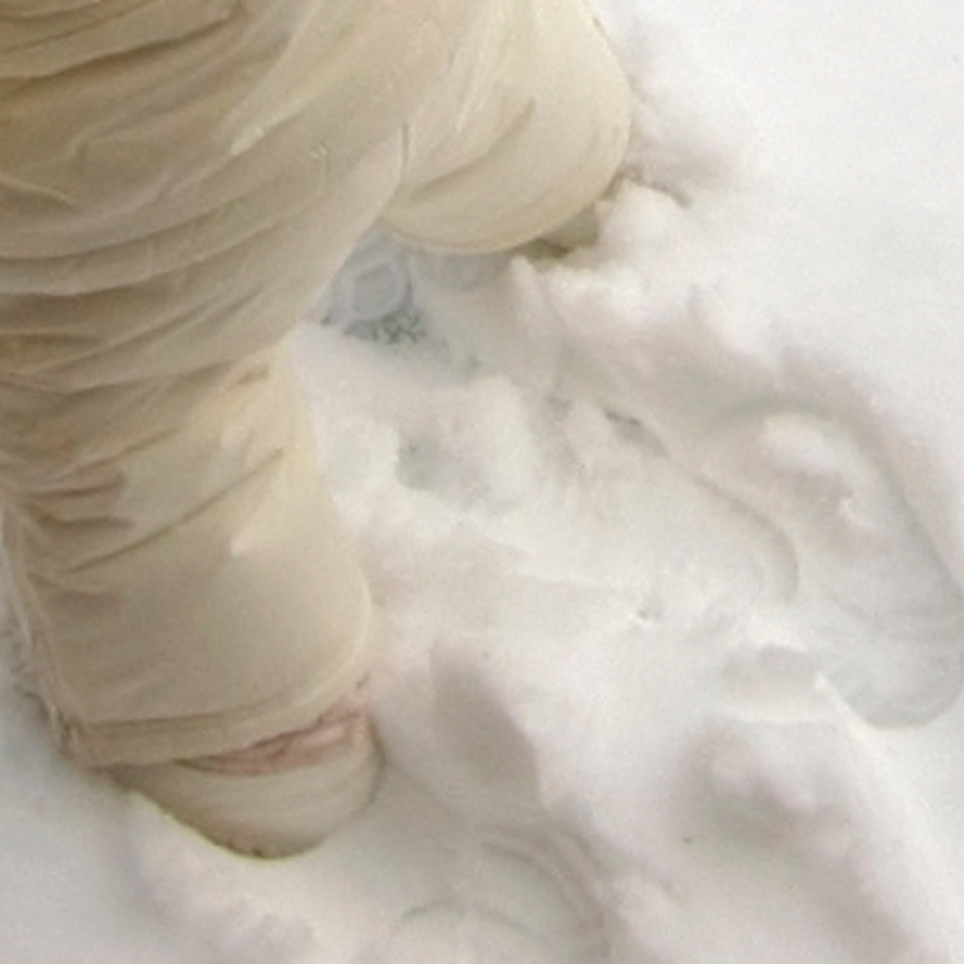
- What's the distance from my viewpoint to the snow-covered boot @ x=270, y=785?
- roughly 2.21 m
